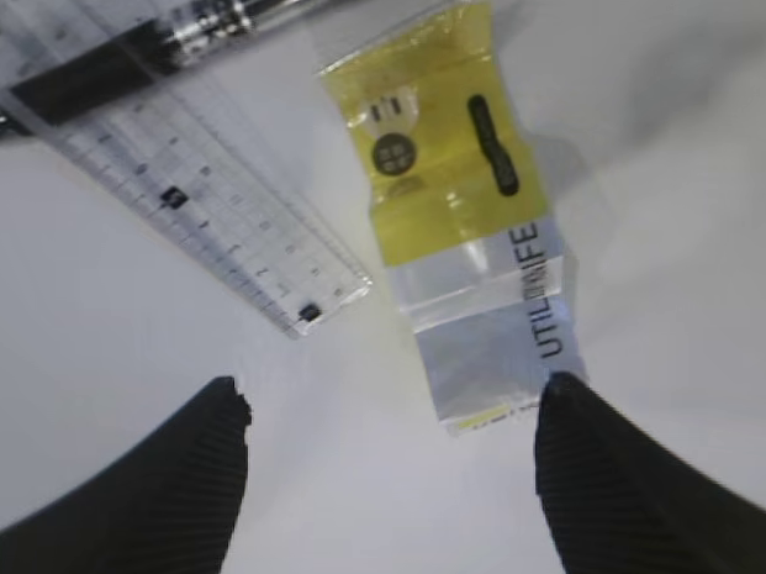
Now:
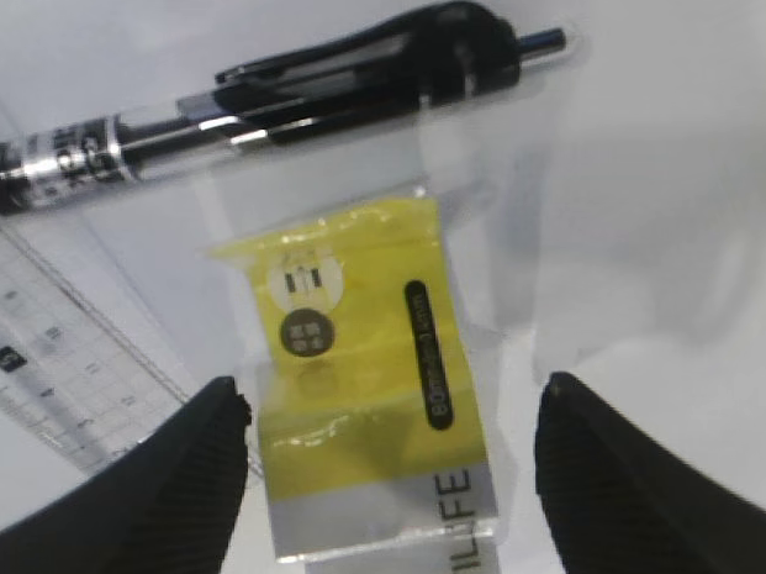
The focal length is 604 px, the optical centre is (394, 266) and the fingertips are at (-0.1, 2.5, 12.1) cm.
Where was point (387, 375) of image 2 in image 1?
[462, 169]
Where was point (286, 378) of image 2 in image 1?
[381, 190]
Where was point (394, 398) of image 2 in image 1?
[470, 180]
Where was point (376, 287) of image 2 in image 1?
[445, 105]
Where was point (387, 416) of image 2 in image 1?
[467, 195]
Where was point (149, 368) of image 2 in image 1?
[278, 195]
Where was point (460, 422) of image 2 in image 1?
[525, 188]
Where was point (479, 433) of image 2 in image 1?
[541, 194]
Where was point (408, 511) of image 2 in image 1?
[492, 260]
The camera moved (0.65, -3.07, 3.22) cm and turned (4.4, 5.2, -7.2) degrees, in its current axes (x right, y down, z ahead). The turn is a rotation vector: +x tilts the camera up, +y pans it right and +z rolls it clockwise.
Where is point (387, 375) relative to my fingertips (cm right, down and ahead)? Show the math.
In image 1: (462, 169)
Lens distortion: small
Corrected for the turn = (462, 169) rotated by (-4.4, -5.2, 7.2) degrees = (415, 222)
Parallax in y = 222 - 375 = -153 px
Pixels from centre = 222 - 266 = -44 px
Depth = (focal length × move down - pixels from centre × move ahead) / parallax = (604 × (-3.07) - (-44) × 3.22) / (-153) = (-1854.28 - (-141.68)) / (-153) = -1712.6 / (-153) = 11.2 cm
Right of the camera = (x - centre x) × depth / focal length = (387 - 394) × 11.2 / 604 = -0.1 cm
Down from the camera = (y - centre y) × depth / focal length = (375 - 266) × 11.2 / 604 = 2.0 cm
From the fingertips = (right, down, depth) - fingertips = (-0.1, 2.0, 11.2) - (-0.1, 2.5, 12.1) = (0.0, -0.5, -0.9) cm
Between the fingers? yes
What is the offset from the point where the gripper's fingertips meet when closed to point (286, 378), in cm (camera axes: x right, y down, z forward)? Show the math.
In image 1: (381, 190)
Lens distortion: small
Corrected for the turn = (381, 190) rotated by (-4.4, -5.2, 7.2) degrees = (333, 232)
Parallax in y = 232 - 378 = -146 px
Pixels from centre = 232 - 266 = -34 px
Depth = (focal length × move down - pixels from centre × move ahead) / parallax = (604 × (-3.07) - (-34) × 3.22) / (-146) = (-1854.28 - (-109.48)) / (-146) = -1744.8 / (-146) = 12.0 cm
Right of the camera = (x - centre x) × depth / focal length = (286 - 394) × 12.0 / 604 = -2.1 cm
Down from the camera = (y - centre y) × depth / focal length = (378 - 266) × 12.0 / 604 = 2.2 cm
From the fingertips = (right, down, depth) - fingertips = (-2.1, 2.2, 12.0) - (-0.1, 2.5, 12.1) = (-2.0, -0.3, -0.1) cm
Between the fingers? maybe
